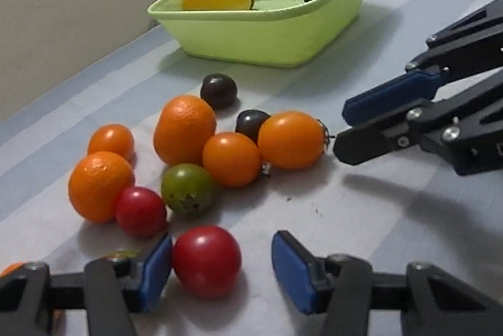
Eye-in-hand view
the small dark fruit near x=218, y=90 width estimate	1.0 in
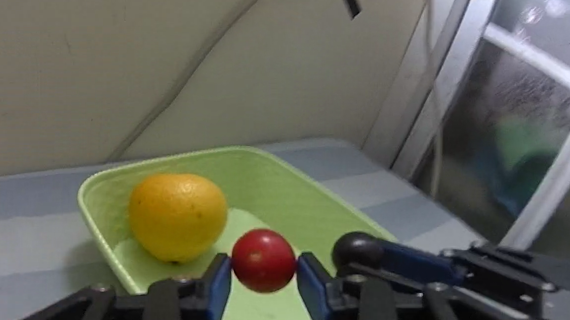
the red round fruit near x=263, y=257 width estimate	1.1 in
